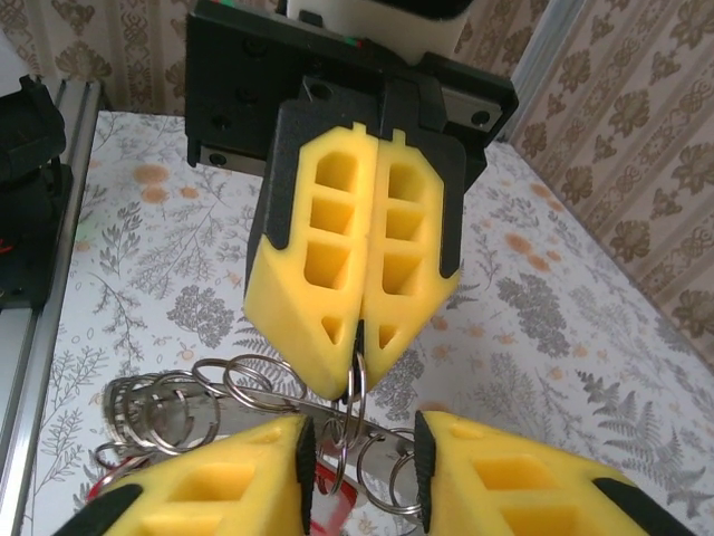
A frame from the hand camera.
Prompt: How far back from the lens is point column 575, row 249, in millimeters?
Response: 650 millimeters

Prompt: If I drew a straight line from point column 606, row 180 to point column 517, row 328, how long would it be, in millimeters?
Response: 369 millimeters

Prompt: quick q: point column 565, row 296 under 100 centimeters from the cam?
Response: yes

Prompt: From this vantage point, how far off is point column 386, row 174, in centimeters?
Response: 11.0 centimeters

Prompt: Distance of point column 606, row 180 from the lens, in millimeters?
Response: 707 millimeters

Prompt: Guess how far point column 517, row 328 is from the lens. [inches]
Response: 19.8 inches

